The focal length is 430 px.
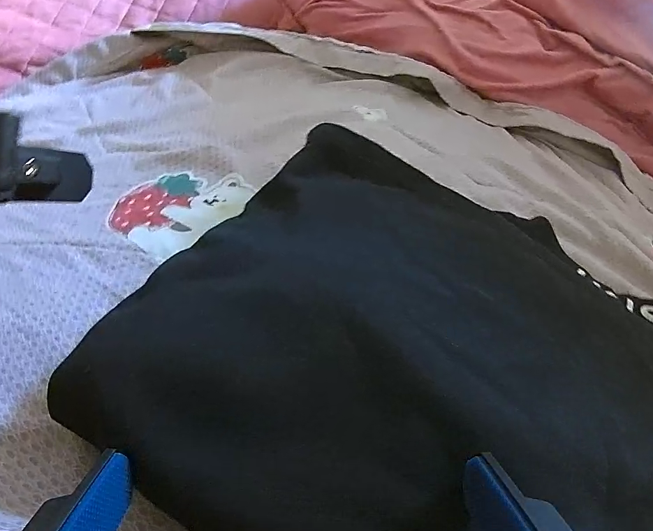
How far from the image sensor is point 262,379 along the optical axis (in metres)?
0.121

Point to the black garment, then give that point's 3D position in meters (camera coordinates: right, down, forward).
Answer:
(407, 389), at (0.025, 0.037, 0.126)

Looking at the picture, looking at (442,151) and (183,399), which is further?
(442,151)

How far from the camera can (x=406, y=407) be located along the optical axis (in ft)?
0.400

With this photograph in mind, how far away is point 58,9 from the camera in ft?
1.336

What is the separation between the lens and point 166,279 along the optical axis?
158 mm

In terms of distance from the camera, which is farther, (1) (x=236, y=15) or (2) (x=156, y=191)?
(1) (x=236, y=15)

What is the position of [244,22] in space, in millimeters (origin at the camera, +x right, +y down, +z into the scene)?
(-121, -394, 596)

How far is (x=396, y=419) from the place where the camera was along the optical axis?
0.118 metres

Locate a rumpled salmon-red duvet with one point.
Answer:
(615, 41)

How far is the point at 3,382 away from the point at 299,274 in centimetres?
12.5

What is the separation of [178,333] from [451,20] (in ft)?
1.718

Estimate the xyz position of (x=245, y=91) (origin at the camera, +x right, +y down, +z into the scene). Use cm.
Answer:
(-7.5, -17.1, 38.9)

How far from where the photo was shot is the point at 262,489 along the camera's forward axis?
0.330 ft

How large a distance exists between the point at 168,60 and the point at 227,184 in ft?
0.984

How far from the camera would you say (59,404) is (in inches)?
4.35

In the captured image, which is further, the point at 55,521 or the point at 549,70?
the point at 549,70

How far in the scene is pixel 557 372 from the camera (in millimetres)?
147

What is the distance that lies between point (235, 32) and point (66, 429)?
0.439 m
